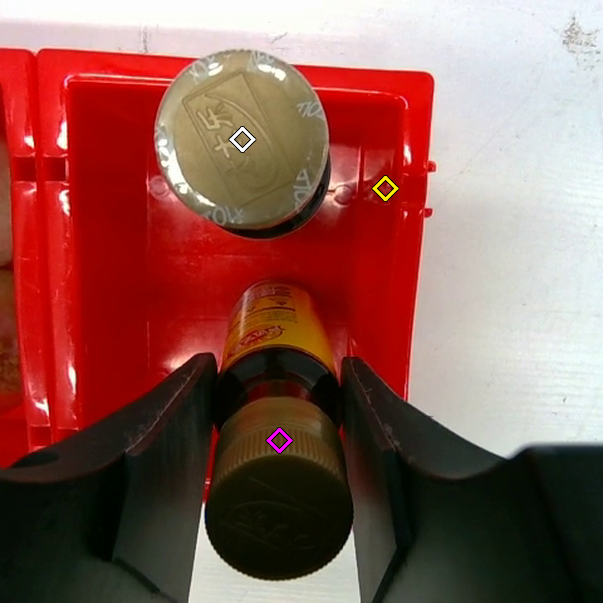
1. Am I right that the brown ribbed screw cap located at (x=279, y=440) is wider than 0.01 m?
Yes.
